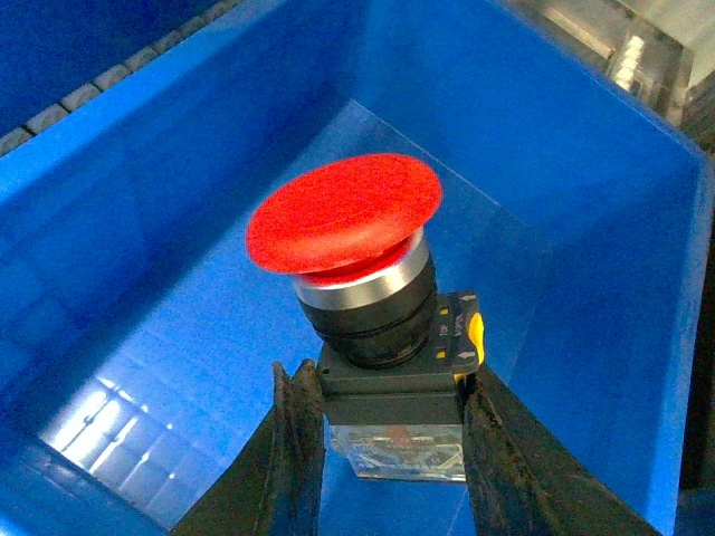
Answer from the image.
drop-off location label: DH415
Input: Which of these two is further from the camera: pixel (544,298), the red button @ (348,213)?
Output: pixel (544,298)
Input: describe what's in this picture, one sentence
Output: A gripper with two black fingers holds a push button switch with a round red cap over a blue bin.
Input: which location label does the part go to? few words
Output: Location DH415
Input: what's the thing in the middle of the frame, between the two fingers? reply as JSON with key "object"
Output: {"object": "red push button switch"}
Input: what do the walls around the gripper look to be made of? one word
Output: Plastic
